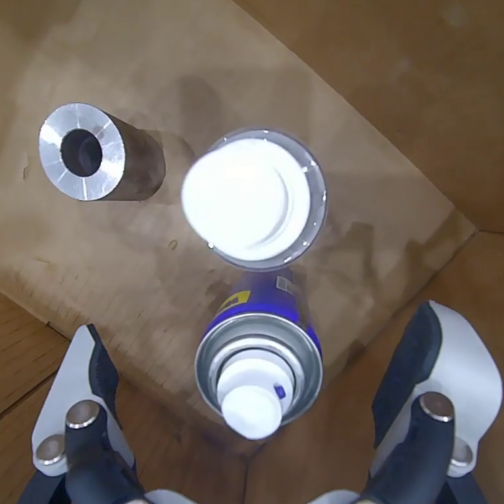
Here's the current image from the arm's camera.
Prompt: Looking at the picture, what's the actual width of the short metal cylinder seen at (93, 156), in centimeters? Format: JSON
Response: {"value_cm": 3.9}

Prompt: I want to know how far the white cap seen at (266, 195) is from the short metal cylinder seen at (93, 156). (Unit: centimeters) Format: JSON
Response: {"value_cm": 10.5}

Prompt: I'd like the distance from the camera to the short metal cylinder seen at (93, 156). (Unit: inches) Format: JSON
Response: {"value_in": 5.8}

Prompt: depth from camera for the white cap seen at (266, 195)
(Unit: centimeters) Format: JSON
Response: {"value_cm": 9.2}

